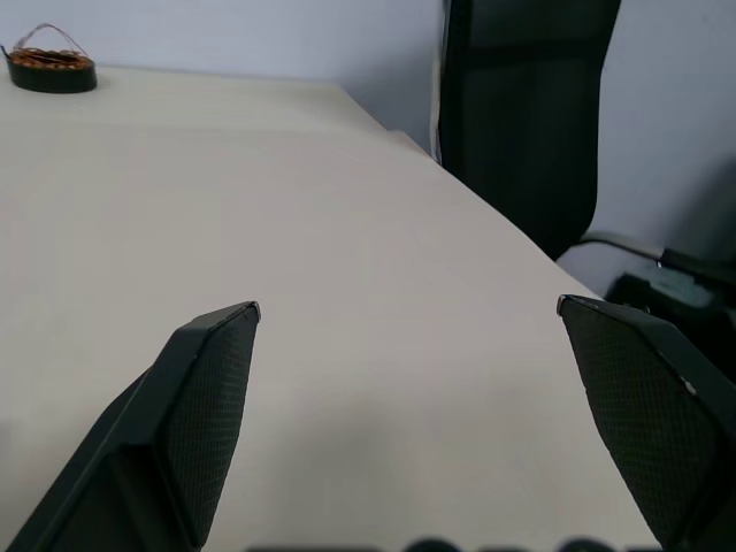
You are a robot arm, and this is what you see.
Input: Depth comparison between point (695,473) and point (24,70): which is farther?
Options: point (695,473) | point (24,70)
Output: point (24,70)
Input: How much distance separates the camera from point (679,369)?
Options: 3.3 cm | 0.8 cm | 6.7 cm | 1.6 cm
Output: 6.7 cm
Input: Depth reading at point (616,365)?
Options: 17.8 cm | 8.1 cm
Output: 8.1 cm
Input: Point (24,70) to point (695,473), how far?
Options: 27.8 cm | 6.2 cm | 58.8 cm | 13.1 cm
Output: 58.8 cm
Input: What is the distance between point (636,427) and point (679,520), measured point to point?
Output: 1.5 cm
